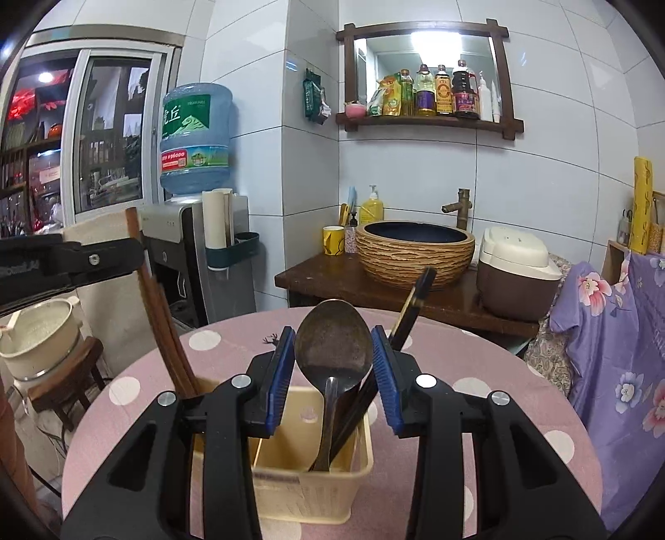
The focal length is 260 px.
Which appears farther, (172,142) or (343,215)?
(343,215)

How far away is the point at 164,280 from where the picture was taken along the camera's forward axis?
2.690 feet

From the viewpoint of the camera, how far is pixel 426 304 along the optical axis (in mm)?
609

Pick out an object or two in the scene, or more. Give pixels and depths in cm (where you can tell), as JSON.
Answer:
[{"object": "dark utensil", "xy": [412, 307], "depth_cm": 14.3}, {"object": "metal spoon", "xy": [333, 344], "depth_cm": 11.3}, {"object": "holder", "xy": [316, 498]}, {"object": "pink polka-dot tabletop", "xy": [477, 365], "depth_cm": 38.0}, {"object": "wooden chopsticks", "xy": [166, 332], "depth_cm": 15.2}]

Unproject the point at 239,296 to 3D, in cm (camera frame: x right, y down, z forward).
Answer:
(-34.8, 10.5, 89.9)

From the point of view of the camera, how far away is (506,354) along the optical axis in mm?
393

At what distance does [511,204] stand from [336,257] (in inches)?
28.83

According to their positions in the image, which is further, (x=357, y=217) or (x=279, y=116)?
(x=357, y=217)

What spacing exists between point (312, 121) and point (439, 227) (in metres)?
0.602

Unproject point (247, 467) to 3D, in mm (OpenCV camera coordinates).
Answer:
(-22, 51, 48)

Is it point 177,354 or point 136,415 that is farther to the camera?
point 136,415

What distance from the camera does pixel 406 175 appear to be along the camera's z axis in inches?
37.79

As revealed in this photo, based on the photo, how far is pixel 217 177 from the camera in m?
0.752

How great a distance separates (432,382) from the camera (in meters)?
0.076

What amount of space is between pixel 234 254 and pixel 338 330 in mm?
679

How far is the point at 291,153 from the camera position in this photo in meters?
0.781

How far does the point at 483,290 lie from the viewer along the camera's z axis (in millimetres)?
547

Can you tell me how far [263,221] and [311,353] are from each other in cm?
79.7
